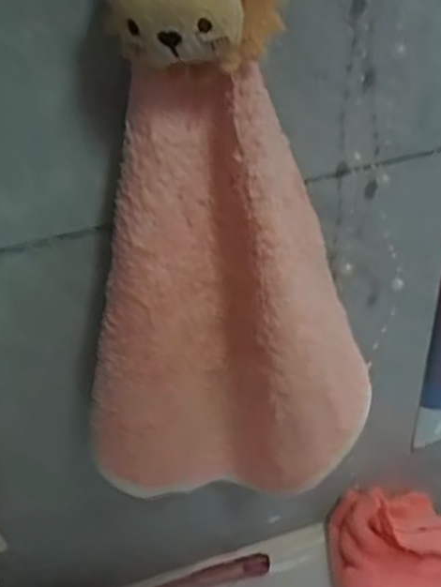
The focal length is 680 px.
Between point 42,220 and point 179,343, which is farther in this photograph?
point 179,343

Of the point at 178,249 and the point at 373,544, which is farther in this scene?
the point at 373,544

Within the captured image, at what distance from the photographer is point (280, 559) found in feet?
1.867

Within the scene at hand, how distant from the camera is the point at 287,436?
16.31 inches

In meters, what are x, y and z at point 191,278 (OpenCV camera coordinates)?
(-0.015, -0.008, 0.361)

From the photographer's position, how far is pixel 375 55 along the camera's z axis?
0.338 meters

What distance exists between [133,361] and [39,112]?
135 millimetres

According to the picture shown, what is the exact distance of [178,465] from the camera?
0.428 meters

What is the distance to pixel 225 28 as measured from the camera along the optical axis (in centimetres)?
25.5

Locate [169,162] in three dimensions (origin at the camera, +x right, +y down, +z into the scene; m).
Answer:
(-0.023, -0.060, 0.313)

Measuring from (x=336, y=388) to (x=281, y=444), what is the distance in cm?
4.9

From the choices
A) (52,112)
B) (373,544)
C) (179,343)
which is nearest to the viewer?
(52,112)

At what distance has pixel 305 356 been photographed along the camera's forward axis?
1.248ft

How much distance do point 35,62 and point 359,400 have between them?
269mm

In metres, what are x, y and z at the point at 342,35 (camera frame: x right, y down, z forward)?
(0.059, -0.125, 0.335)

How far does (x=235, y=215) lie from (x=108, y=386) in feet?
0.395

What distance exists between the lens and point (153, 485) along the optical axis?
417 millimetres

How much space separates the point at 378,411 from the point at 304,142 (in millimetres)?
251

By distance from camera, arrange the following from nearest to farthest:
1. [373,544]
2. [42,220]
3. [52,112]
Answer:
[52,112] < [42,220] < [373,544]

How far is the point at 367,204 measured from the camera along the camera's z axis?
1.334 ft

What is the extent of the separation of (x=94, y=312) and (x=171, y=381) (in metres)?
0.059

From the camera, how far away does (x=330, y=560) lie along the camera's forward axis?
57.2 centimetres

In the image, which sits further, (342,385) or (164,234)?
(342,385)
